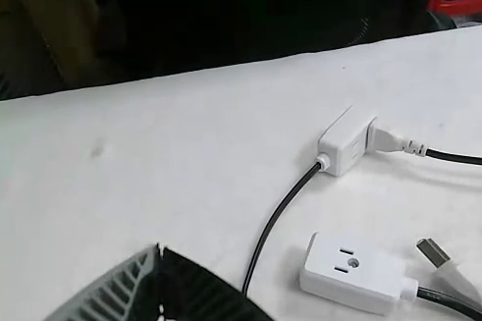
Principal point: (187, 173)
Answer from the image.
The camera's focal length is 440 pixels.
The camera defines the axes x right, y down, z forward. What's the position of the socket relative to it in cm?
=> [8.4, 5.0, 22.7]
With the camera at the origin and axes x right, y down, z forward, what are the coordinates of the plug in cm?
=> [13.0, 4.2, 22.8]
